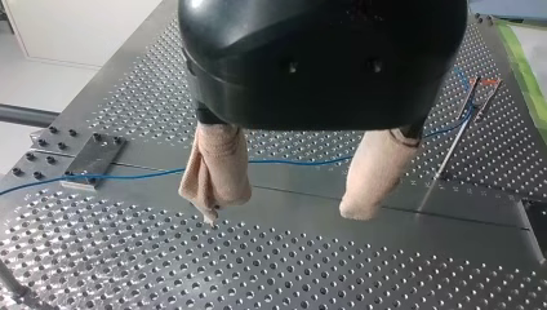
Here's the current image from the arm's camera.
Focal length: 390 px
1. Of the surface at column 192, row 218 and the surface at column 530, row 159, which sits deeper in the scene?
the surface at column 530, row 159
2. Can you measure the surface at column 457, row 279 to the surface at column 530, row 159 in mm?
290 millimetres
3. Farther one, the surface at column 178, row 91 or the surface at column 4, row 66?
the surface at column 4, row 66
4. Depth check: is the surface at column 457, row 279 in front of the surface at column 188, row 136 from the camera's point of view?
yes
